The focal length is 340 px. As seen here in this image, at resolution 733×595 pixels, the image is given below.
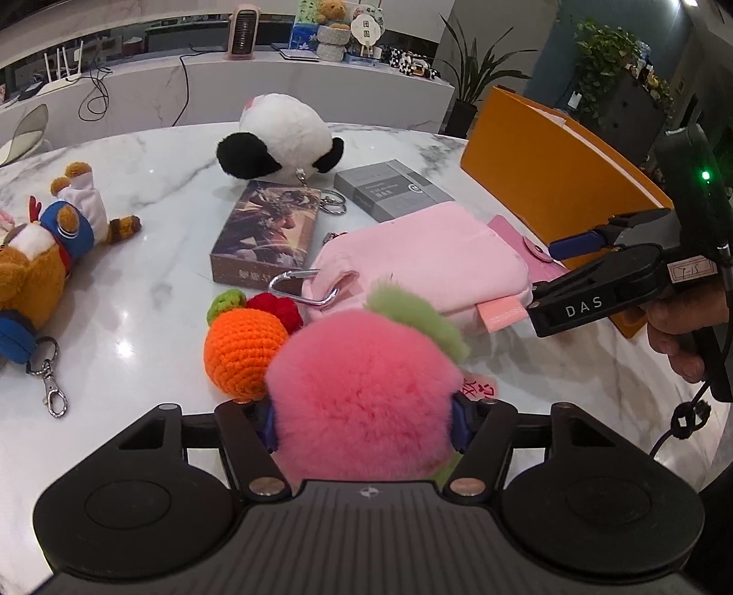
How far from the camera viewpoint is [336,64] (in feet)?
3.72

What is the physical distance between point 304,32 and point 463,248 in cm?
153.7

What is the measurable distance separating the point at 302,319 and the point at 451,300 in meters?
0.08

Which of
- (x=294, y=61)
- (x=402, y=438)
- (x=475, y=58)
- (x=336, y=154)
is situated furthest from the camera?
(x=475, y=58)

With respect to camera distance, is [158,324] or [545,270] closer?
[158,324]

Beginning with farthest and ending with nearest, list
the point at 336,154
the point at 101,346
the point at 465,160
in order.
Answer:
the point at 465,160, the point at 336,154, the point at 101,346

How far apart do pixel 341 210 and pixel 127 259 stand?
17.1cm

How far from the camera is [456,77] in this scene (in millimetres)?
1571

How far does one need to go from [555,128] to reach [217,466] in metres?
0.39

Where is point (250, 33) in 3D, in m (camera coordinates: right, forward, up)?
(-0.428, 0.892, 0.993)

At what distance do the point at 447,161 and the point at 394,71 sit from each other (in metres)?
1.23

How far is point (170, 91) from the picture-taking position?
3.056 ft

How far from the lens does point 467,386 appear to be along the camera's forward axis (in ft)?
0.63

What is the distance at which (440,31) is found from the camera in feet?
4.32

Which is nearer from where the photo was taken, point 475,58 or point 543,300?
point 543,300

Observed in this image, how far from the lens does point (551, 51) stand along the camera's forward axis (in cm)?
152.7

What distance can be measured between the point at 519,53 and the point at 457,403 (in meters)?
2.31

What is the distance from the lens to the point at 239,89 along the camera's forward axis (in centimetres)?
105.4

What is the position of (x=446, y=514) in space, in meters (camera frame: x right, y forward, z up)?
(0.014, 0.052, -0.038)

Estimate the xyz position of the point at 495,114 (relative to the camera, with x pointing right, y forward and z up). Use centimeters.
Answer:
(14.7, 32.9, 22.0)

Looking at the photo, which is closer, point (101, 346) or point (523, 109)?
point (101, 346)

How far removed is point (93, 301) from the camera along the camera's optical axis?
0.534 ft

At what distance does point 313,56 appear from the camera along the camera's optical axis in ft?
3.66
